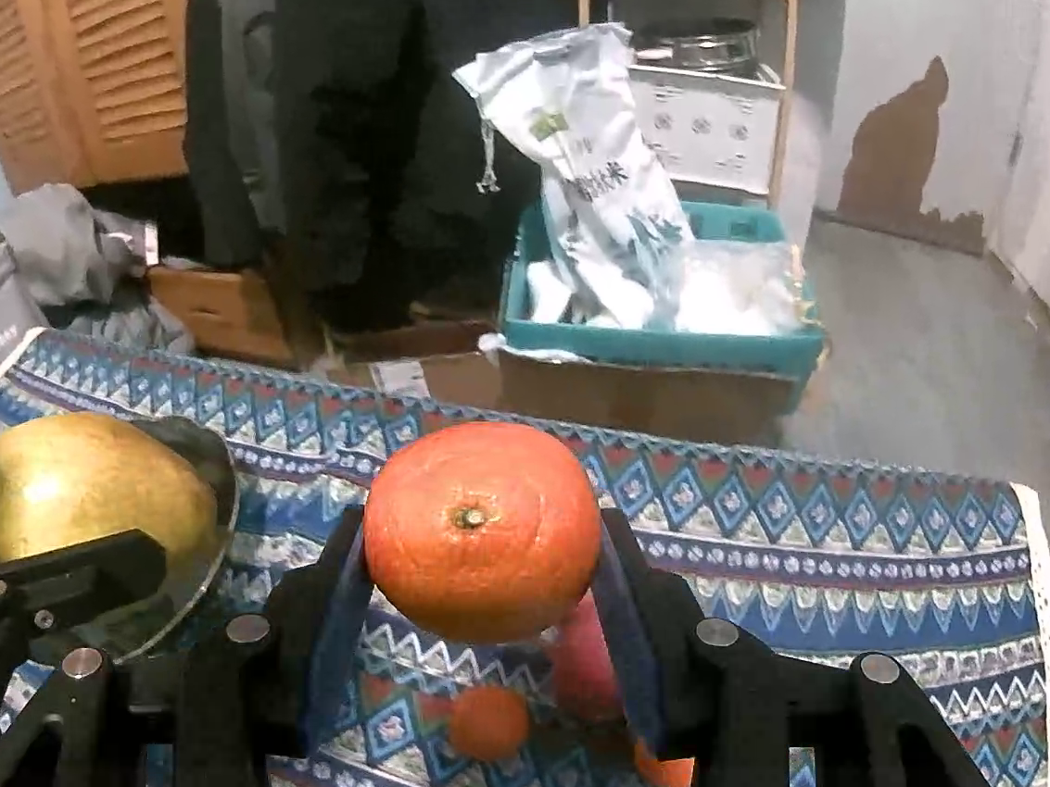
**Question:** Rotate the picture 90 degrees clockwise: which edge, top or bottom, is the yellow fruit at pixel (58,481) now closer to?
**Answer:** top

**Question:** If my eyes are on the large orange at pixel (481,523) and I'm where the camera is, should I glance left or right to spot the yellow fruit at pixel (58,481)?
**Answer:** left

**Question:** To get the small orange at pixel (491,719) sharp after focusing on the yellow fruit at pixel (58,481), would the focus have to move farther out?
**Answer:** yes

